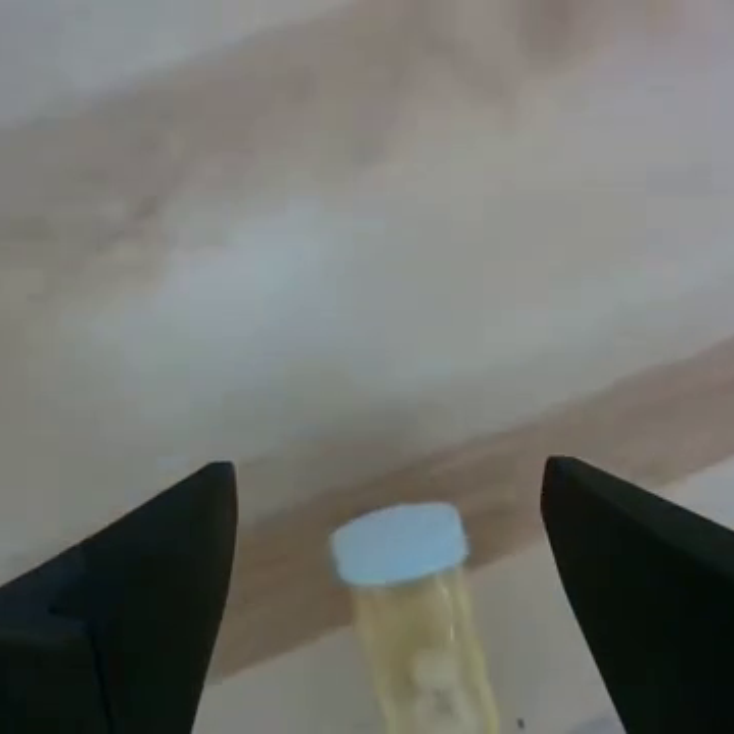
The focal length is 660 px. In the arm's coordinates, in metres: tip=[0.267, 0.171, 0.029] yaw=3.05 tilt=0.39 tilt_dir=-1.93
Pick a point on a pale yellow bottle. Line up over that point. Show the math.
Pale yellow bottle: pixel (406, 592)
Spot straight below the gripper: (352, 462)
Gap right in the picture ≈ 0.009 m
Gap up in the picture ≈ -0.025 m
Picture right, in the arm's axes = (cos(yaw), sin(yaw)) = (cos(3.05), sin(3.05)) = (-0.996, 0.091)
Picture up, in the arm's axes = (-sin(yaw), cos(yaw)) = (-0.091, -0.996)
Move = gap right · picture right + gap up · picture up = 0.009 · (-0.996, 0.091) + (-0.025) · (-0.091, -0.996) = (-0.007, 0.026) m
Goal = tip + move = (0.267, 0.171) + (-0.007, 0.026) = (0.260, 0.197) m
Length of the move = √((-0.007)² + 0.026²) = 0.027 m
Already lined up (within 0.02 m)? 0.027 ≥ 0.02, so no
